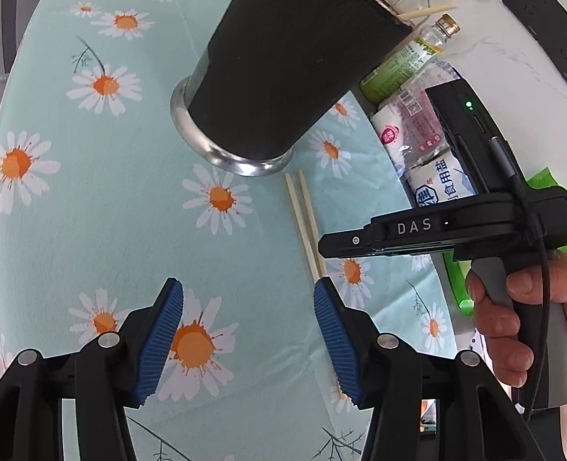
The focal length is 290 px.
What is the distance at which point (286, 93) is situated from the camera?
0.545 ft

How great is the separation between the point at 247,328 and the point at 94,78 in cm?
22.4

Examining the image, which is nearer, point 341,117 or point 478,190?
point 478,190

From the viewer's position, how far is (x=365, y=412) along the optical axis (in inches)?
8.36

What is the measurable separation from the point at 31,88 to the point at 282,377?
0.930 ft

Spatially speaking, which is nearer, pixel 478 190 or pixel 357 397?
pixel 357 397

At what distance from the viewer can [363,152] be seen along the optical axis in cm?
35.4

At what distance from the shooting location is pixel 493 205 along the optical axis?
0.116 metres

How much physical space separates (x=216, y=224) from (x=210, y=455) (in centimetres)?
15.5

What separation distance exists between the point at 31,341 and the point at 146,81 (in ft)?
0.702

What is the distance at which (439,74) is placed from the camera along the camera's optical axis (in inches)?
12.52

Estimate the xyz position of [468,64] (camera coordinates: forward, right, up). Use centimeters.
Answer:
(34.3, 30.5, 25.2)

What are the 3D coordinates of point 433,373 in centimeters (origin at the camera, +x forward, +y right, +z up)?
(7.2, 4.6, -4.3)

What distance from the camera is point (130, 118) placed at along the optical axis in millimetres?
185

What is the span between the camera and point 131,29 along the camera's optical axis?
0.705 ft

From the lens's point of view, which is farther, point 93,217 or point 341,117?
point 341,117

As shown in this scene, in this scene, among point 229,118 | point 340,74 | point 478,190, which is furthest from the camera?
point 229,118

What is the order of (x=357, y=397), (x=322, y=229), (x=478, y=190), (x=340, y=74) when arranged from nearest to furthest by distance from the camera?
(x=357, y=397), (x=478, y=190), (x=340, y=74), (x=322, y=229)

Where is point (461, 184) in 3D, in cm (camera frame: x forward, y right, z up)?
(34.0, 24.2, 5.6)

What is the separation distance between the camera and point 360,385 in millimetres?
71

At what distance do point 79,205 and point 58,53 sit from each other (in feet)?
0.498

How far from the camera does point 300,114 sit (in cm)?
18.7

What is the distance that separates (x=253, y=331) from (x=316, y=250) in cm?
8.8
